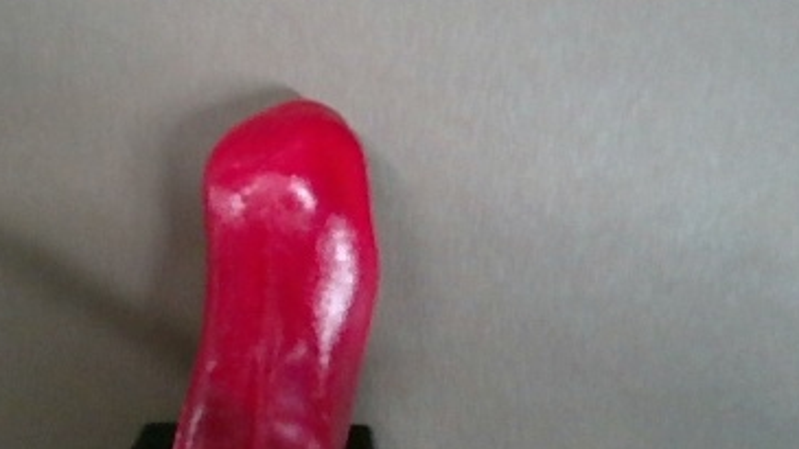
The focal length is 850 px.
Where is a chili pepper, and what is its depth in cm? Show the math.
Position in the image: (270, 353)
Edges: (186, 396), (351, 419)
Span in the image = √((351 − 186)² + (419 − 396)²) = 167 px
Real span ≈ 2.6 cm
Depth = focal length × real span / span in the image = 850 × 2.6 / 167 = 13.2 cm
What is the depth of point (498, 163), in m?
0.148
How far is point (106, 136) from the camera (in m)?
0.143
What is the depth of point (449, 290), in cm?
15.2
